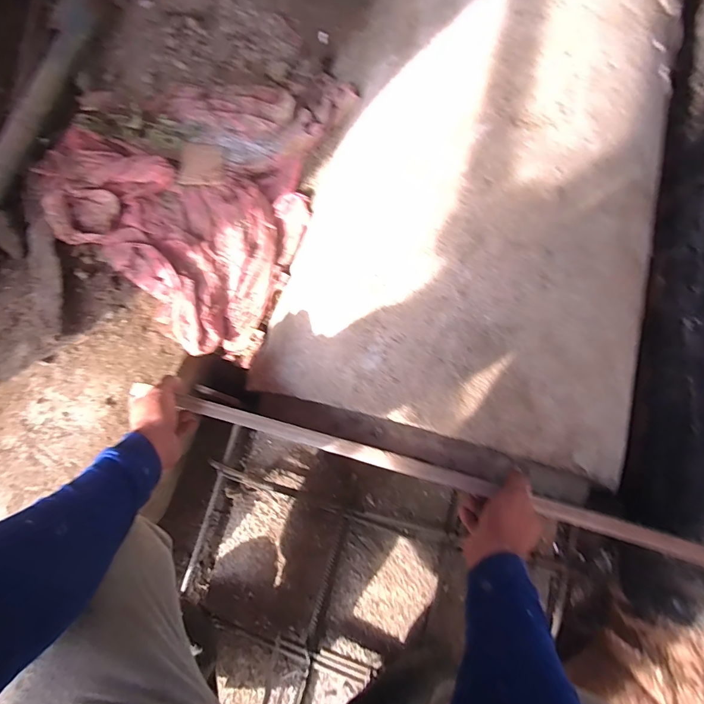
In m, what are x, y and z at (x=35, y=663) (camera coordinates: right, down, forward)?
(-0.293, 0.289, 0.345)

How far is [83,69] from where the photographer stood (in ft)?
2.63

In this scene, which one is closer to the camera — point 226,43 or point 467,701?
point 467,701

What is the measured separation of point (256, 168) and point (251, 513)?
685 millimetres

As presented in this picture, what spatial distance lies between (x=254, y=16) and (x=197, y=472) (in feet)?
3.29

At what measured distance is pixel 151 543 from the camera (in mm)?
477

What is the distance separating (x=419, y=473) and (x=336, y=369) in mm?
180

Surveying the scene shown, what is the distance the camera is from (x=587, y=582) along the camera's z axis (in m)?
0.73

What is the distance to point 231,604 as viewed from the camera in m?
0.72

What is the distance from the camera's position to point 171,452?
508 millimetres

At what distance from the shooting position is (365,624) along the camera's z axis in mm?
717

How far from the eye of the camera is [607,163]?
62.2cm

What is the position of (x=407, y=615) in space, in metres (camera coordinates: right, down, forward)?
(0.101, 0.485, 0.720)

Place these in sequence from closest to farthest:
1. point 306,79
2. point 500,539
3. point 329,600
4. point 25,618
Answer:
point 25,618
point 500,539
point 329,600
point 306,79

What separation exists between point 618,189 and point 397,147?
357 mm

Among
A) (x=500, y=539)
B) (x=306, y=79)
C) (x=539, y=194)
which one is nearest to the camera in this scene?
(x=500, y=539)

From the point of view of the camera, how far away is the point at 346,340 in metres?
0.57

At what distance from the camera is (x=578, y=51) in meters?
0.65

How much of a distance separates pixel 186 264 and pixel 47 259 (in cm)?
26.1

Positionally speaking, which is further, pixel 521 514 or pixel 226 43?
pixel 226 43

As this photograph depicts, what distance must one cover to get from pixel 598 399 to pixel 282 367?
0.47m

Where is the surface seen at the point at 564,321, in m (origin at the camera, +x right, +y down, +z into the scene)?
(0.289, -0.042, 0.555)

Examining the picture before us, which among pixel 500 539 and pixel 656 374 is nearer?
pixel 500 539
